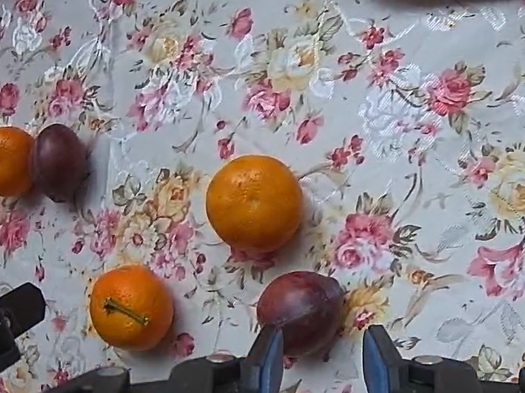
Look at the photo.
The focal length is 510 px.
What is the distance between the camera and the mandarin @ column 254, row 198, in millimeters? About 204 millimeters
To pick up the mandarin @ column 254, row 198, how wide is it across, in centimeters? About 4.0 centimeters
